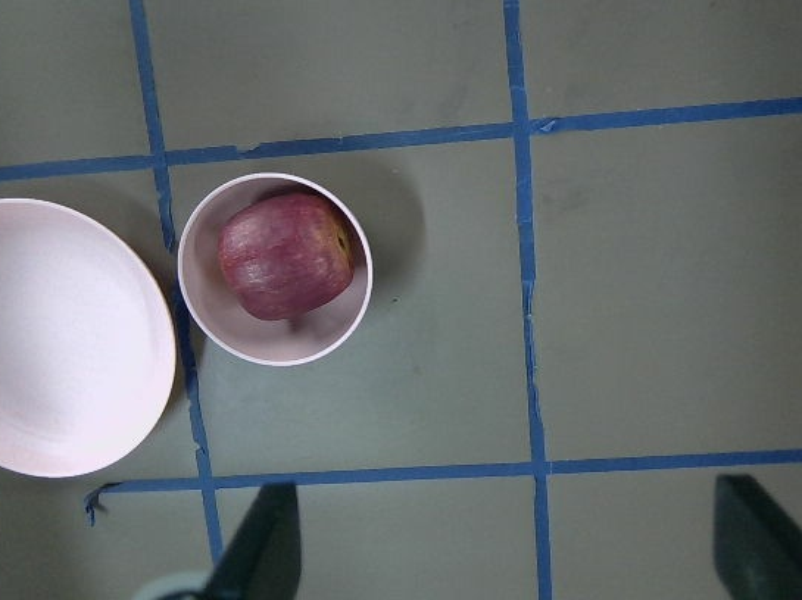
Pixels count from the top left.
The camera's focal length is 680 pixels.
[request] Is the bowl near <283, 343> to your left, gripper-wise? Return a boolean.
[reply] true
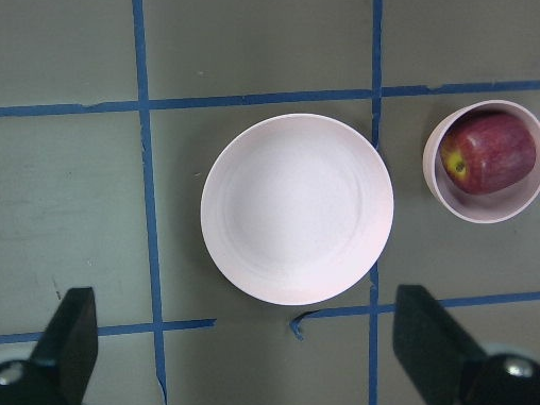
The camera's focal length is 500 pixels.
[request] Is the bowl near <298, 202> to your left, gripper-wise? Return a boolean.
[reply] false
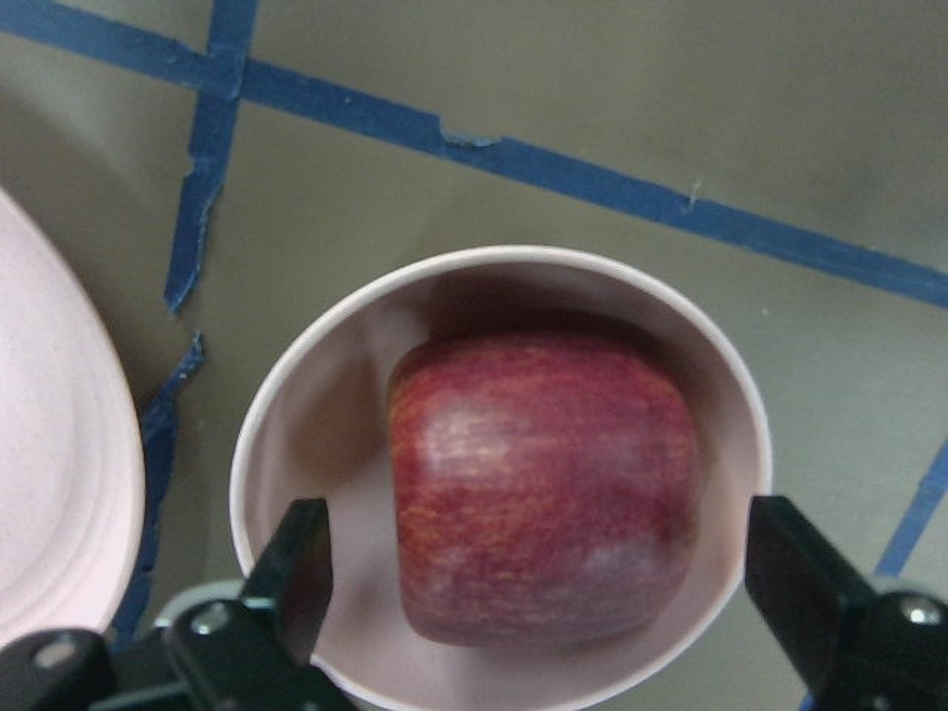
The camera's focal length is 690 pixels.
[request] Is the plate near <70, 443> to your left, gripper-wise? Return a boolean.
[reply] true
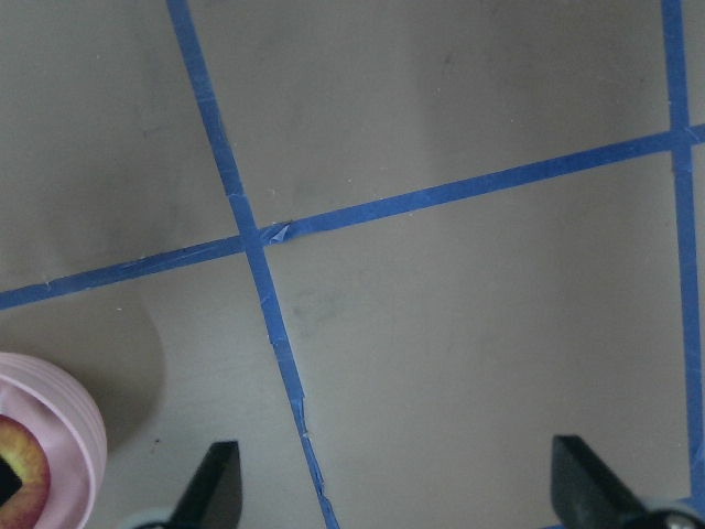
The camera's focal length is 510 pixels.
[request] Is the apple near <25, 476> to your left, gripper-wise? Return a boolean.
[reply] true
